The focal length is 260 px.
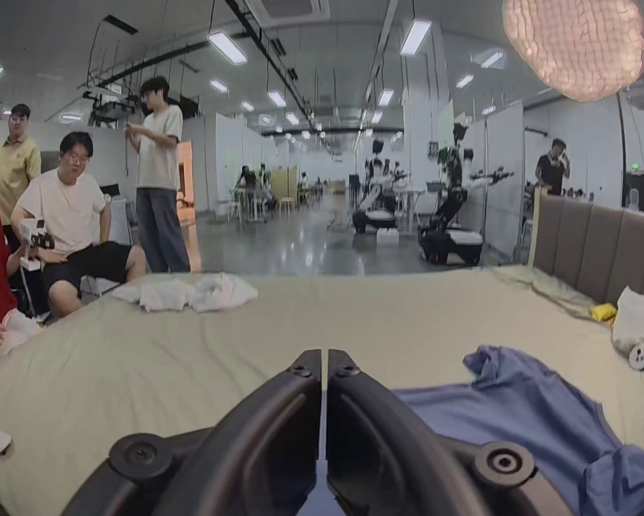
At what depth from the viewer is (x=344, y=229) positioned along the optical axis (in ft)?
14.620

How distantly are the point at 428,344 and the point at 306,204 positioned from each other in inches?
252.55

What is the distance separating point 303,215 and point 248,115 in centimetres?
384.9

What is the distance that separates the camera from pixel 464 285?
2.910ft

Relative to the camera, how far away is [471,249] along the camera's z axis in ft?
7.956

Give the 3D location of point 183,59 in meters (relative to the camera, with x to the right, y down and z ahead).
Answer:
(-3.536, -4.903, 4.578)

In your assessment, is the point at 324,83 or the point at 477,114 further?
the point at 324,83

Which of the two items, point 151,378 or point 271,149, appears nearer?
point 151,378

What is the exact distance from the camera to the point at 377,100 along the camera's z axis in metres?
6.242

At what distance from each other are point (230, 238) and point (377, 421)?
4.530 metres

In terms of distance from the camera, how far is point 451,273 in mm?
1011

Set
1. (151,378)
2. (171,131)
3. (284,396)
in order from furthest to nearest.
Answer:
1. (171,131)
2. (151,378)
3. (284,396)

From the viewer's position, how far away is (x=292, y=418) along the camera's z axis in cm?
7.4

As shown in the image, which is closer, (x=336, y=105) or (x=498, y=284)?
(x=498, y=284)

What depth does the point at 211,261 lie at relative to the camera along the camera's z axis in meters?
3.037

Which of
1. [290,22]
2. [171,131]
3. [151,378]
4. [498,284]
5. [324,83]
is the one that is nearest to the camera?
[151,378]

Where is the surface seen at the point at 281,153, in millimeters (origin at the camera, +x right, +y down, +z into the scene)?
(-1184, -2988, 6935)

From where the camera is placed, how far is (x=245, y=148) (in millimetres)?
6781

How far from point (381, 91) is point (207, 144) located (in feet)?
16.520

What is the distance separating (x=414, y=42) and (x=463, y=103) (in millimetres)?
3052

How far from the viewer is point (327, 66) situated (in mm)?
5794

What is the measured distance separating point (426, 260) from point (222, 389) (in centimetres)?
266.2

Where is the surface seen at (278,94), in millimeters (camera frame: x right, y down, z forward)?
(-1255, -4625, 6302)
